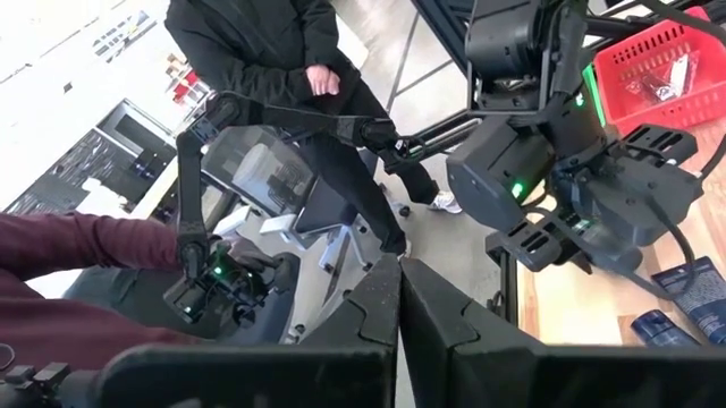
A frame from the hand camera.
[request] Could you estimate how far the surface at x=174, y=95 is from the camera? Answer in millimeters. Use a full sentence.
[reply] The distance between the lens and the surface at x=174, y=95 is 4993 millimeters.
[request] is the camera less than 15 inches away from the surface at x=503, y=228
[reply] yes
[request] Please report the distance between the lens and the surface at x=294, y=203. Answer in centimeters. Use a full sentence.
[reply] Seen from the camera, the surface at x=294, y=203 lies at a depth of 217.2 centimeters.
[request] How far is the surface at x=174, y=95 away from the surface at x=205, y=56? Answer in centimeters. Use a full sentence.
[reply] distance from the surface at x=174, y=95 to the surface at x=205, y=56 is roughly 462.3 centimeters
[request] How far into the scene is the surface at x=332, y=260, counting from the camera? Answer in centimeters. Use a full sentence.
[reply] Looking through the camera, the surface at x=332, y=260 is about 229.0 centimeters away.
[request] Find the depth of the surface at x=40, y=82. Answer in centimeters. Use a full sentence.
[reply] Relative to the camera, the surface at x=40, y=82 sits at a depth of 391.0 centimeters.
